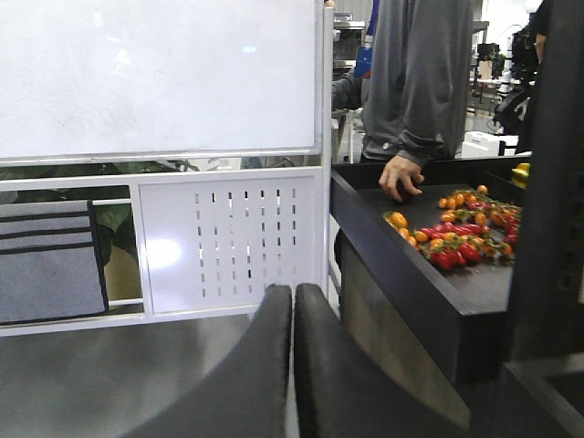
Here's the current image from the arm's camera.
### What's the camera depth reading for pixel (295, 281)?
From the viewpoint of this photo, pixel (295, 281) is 118.0 centimetres away.

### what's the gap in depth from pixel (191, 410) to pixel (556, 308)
The range offset of pixel (556, 308) beyond pixel (191, 410) is 39.3 centimetres.

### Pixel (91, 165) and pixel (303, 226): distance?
The Euclidean distance from pixel (91, 165) to pixel (303, 226) measures 51.4 centimetres.

